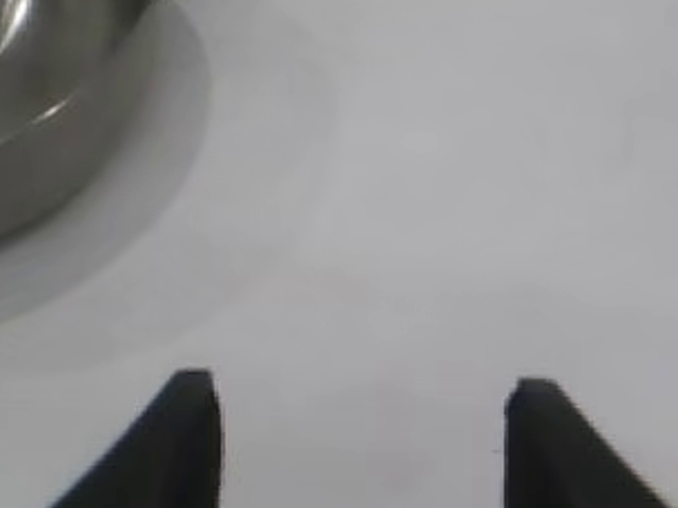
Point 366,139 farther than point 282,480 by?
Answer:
roughly 79 millimetres
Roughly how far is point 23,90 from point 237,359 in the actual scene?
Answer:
roughly 168 millimetres
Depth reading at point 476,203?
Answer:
roughly 419 millimetres
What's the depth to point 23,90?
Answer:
roughly 477 millimetres
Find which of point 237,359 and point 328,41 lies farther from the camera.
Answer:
point 328,41
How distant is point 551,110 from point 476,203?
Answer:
roughly 56 millimetres
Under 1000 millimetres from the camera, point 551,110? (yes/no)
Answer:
yes
